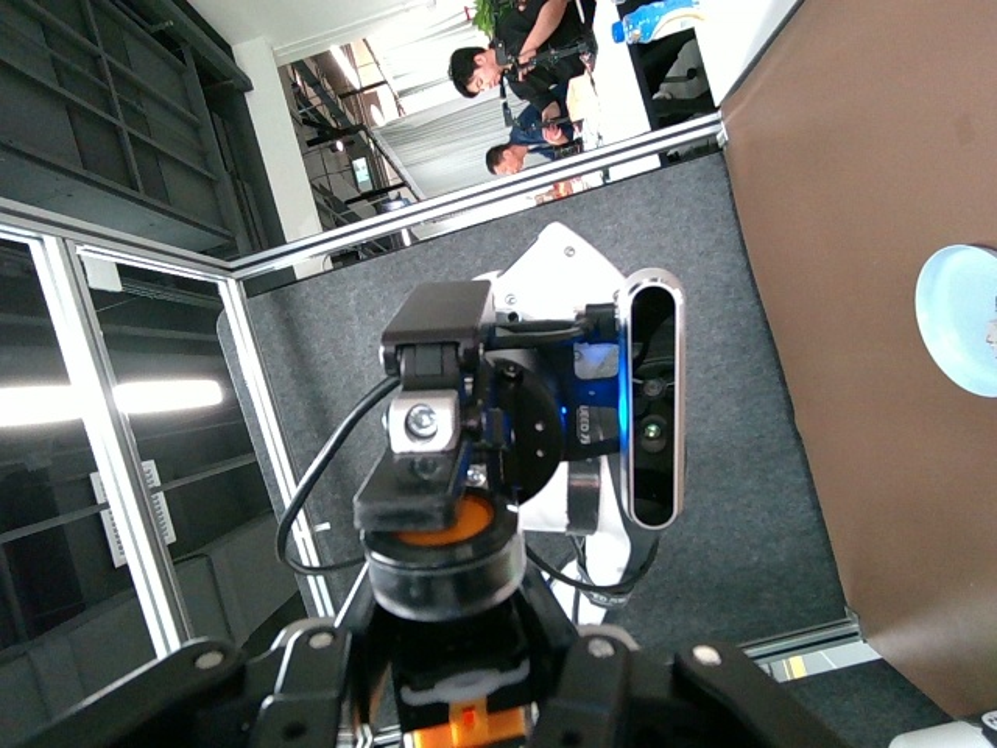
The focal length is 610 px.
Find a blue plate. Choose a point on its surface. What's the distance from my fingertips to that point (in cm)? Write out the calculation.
Where the fingertips would meet: at (462, 596), depth ≈ 16.4 cm
Blue plate: at (957, 299), depth ≈ 73.0 cm
Ahead = object depth - fingertip depth = 73.0 - 16.4 = 56.6 cm
Right of the fingertips ≈ 56.7 cm
Down from the fingertips ≈ -15.4 cm
Straight-line distance = sqrt(ahead^2 + right^2 + down^2) = sqrt(56.6^2 + 56.7^2 + (-15.4)^2) = 81.6 cm
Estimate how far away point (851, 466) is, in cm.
115.4
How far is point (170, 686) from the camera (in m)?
0.102
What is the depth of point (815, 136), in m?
0.960
